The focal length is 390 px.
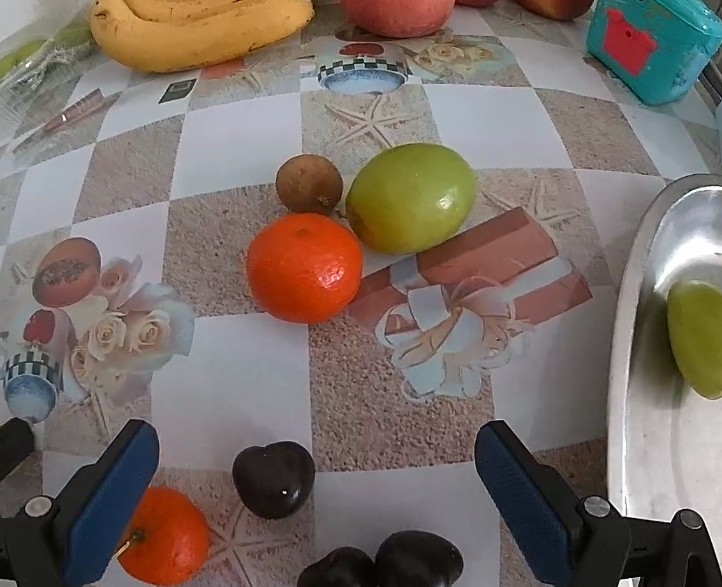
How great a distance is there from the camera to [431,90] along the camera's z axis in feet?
0.615

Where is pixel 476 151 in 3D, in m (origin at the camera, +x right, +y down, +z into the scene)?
(0.056, -0.067, 0.172)

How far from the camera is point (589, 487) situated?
0.117 m

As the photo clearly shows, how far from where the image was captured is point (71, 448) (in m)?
0.128

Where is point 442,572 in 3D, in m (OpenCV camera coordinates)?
(0.027, 0.081, 0.092)

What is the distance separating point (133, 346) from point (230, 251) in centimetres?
5.9

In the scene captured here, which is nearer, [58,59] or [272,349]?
[272,349]

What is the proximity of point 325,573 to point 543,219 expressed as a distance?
16.0cm

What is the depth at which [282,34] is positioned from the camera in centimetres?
19.7

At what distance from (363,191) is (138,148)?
0.472ft

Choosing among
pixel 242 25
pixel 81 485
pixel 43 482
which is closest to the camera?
pixel 81 485

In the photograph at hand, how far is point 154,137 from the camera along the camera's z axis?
186mm

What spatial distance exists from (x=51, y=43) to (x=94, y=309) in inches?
9.10

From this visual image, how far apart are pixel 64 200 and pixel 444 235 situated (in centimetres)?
20.9

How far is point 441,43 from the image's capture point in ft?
0.680

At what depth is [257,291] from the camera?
0.414 feet

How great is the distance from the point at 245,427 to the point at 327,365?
1.50 inches

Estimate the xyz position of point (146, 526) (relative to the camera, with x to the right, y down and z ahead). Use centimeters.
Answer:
(-6.6, 7.4, 9.4)

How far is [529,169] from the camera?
16.7cm

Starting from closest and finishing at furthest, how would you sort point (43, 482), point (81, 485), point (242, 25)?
1. point (81, 485)
2. point (43, 482)
3. point (242, 25)

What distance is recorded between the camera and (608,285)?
14.6 centimetres

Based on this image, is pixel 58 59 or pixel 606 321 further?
pixel 58 59

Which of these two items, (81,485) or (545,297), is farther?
(545,297)
